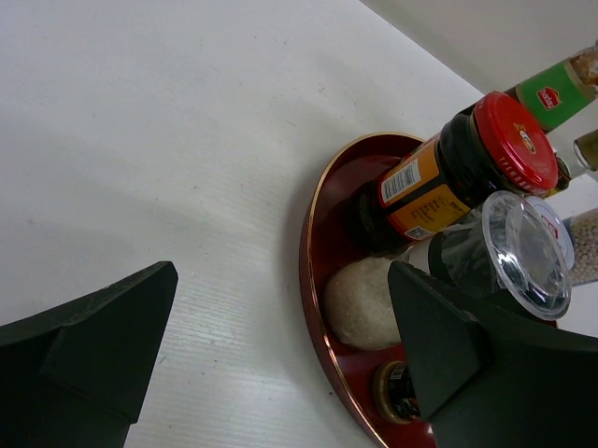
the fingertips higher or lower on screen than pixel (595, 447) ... higher
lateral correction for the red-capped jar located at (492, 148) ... right
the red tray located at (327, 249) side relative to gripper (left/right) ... right
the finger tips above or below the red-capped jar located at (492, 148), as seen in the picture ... below
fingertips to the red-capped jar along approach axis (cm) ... 7
